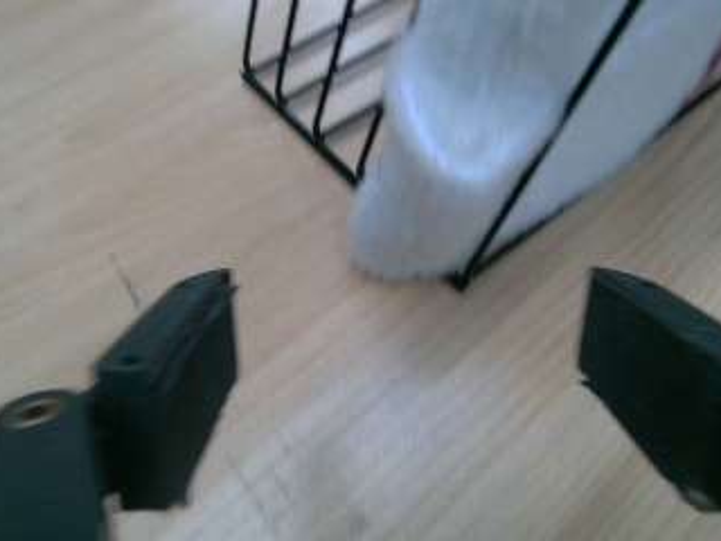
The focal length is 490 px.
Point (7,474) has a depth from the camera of five centimetres.
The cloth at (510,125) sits thirteen centimetres from the camera.
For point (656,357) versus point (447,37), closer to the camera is point (656,357).
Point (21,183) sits twenty-three centimetres from the camera.
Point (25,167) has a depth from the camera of twenty-three centimetres.
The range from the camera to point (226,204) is twenty-one centimetres.
